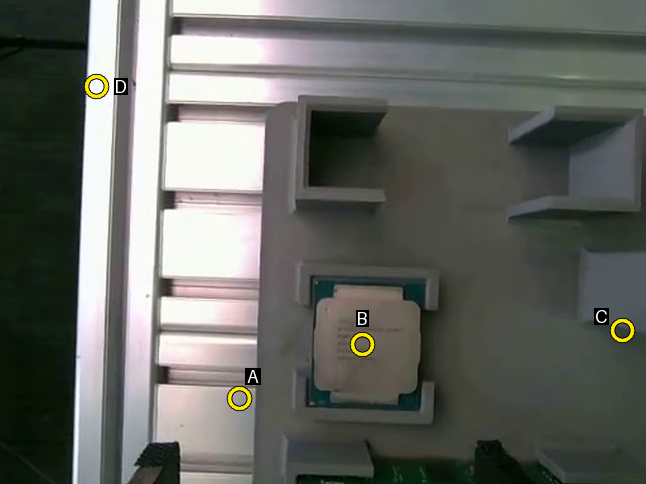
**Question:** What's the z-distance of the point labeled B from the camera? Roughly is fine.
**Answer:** roughly 8 inches

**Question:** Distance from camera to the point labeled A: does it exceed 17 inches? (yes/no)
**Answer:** no

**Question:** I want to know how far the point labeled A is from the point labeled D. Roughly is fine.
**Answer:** roughly 6 inches

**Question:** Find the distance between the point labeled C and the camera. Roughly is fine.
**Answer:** roughly 9 inches

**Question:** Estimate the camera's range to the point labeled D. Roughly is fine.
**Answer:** roughly 9 inches

